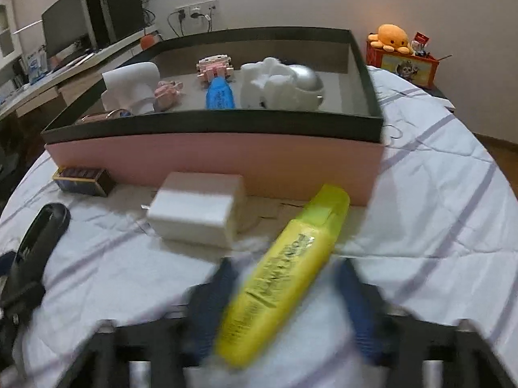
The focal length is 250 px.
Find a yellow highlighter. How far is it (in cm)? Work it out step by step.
Position in the image: (292, 263)
Endpoints: (261, 260), (305, 290)
Size in the image = sqrt((305 - 261)**2 + (290 - 260)**2) = 53 px
Real size ~ 2.4 cm
Distance = focal length * real size / size in the image = 250 * 2.4 / 53 = 11.3 cm
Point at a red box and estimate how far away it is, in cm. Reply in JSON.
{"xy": [418, 70], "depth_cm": 91.4}
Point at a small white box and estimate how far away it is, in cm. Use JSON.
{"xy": [193, 206], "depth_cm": 12.7}
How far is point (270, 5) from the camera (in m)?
0.927
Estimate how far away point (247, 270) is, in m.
0.123
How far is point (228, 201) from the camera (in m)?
0.128
